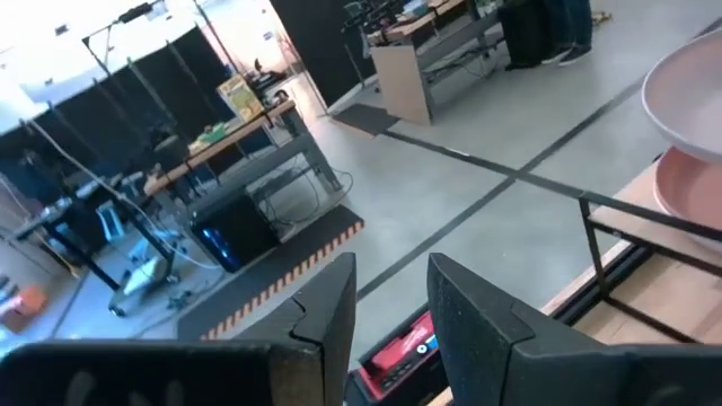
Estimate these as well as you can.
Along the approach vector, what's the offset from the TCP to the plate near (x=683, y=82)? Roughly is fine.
9 in
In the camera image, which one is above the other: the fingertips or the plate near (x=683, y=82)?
the plate near (x=683, y=82)
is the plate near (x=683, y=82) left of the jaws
no
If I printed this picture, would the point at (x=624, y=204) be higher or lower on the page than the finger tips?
higher
